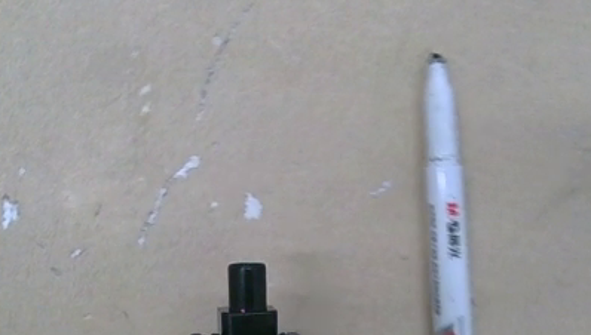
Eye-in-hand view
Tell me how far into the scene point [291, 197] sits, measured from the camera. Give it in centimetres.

18

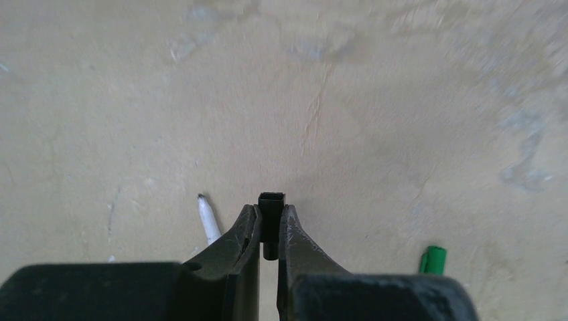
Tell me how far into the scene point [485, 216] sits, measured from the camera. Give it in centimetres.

20

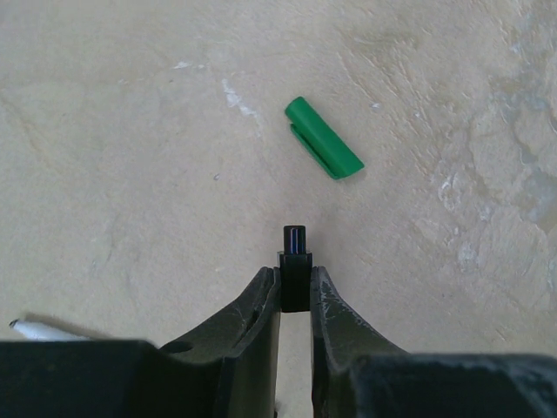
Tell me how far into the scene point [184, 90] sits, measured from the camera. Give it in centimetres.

17

